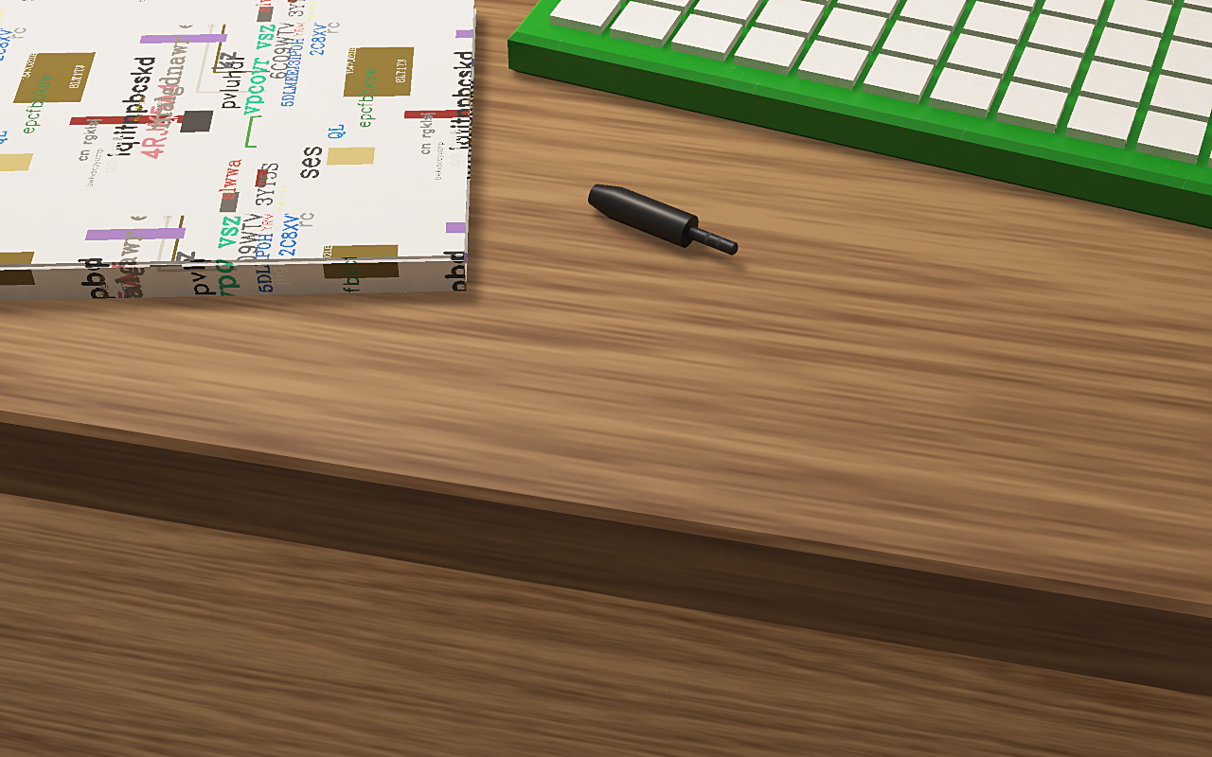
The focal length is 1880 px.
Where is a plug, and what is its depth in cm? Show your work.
Pixel: (654, 218)
Endpoints: (590, 192), (737, 250)
Apparent size = sqrt((737 - 590)**2 + (250 - 192)**2) = 158 px
Physical size ~ 4.4 cm
Distance = focal length * physical size / apparent size = 1880 * 4.4 / 158 = 52.4 cm
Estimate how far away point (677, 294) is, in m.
0.483
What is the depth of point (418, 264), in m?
0.478
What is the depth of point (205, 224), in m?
0.487
